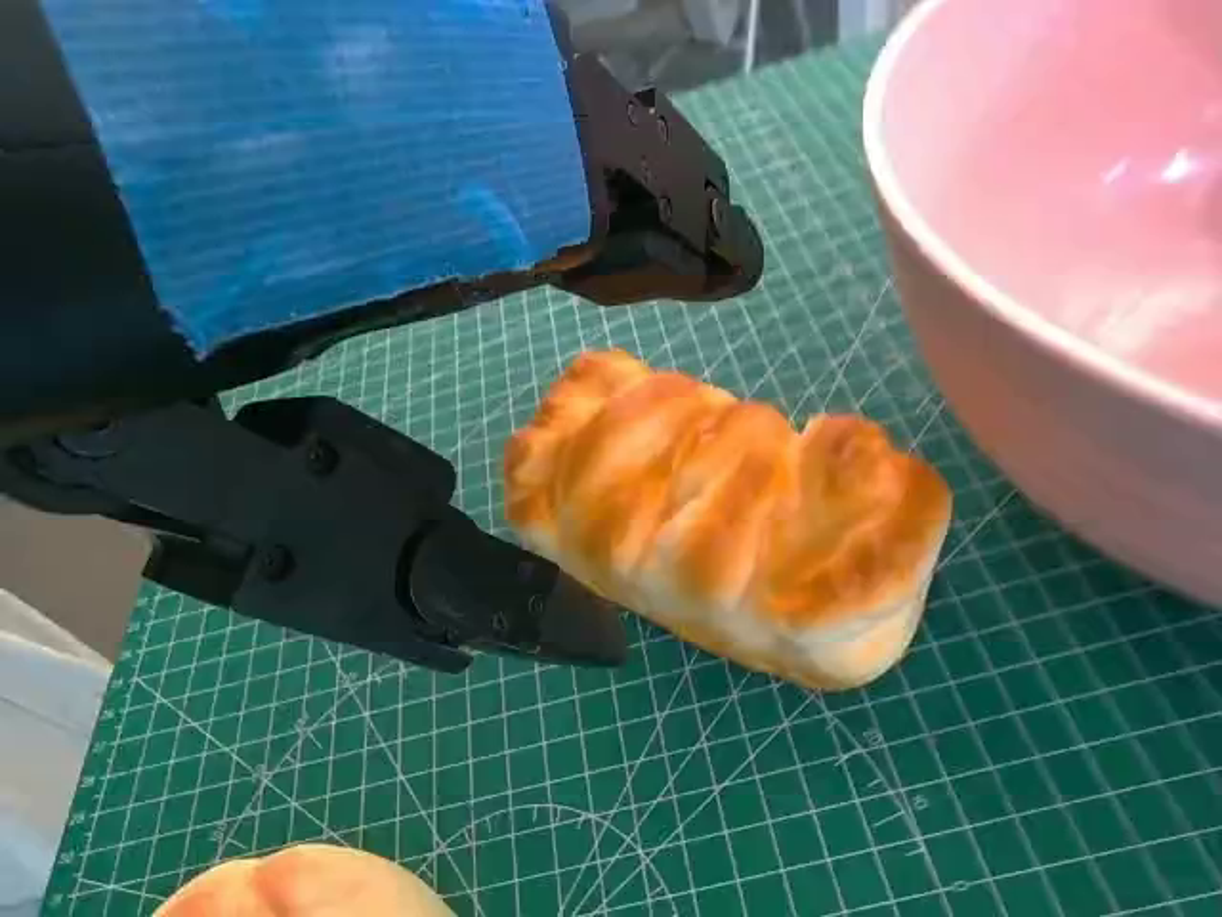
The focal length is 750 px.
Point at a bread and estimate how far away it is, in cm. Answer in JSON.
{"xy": [778, 545], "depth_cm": 15.5}
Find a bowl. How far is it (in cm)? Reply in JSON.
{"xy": [1041, 138], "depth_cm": 19.7}
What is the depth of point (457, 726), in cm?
19.4
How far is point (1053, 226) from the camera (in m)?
0.204
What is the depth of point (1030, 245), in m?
0.201
